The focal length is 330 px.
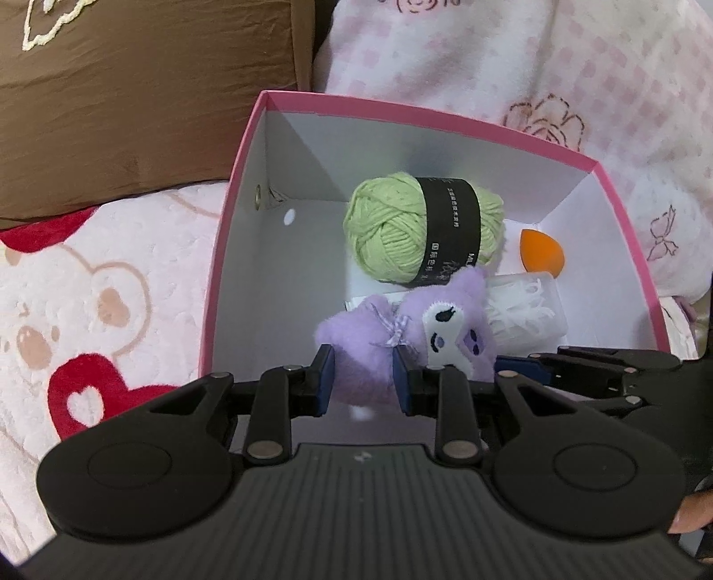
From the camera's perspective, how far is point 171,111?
0.640ft

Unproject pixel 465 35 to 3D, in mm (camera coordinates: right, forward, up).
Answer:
(77, 188, 175)

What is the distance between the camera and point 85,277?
203 millimetres

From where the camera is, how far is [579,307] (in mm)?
255

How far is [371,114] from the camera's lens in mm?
200

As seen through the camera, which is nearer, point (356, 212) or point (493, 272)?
point (356, 212)

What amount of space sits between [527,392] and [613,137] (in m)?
0.296

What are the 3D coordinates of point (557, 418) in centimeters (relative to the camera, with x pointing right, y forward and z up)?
(4.4, 6.0, -3.2)

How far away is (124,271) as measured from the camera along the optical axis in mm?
213

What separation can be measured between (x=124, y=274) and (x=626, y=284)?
396mm

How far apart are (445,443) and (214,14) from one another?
10.16 inches

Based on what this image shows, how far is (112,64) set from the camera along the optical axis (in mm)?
151

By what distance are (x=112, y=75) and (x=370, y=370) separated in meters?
0.263

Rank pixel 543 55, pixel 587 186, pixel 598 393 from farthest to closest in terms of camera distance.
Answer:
pixel 587 186 → pixel 543 55 → pixel 598 393

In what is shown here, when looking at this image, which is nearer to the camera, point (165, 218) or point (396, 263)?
point (396, 263)

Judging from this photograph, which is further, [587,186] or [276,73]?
[587,186]

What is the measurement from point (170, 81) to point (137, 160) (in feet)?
0.237

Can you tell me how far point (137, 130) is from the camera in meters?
0.194

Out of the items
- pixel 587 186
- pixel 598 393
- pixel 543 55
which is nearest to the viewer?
pixel 598 393

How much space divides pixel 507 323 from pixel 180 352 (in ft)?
0.776

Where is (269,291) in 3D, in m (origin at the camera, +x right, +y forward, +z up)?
(-0.065, 0.236, -0.012)

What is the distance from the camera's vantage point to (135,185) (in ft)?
0.753

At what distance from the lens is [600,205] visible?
9.12 inches
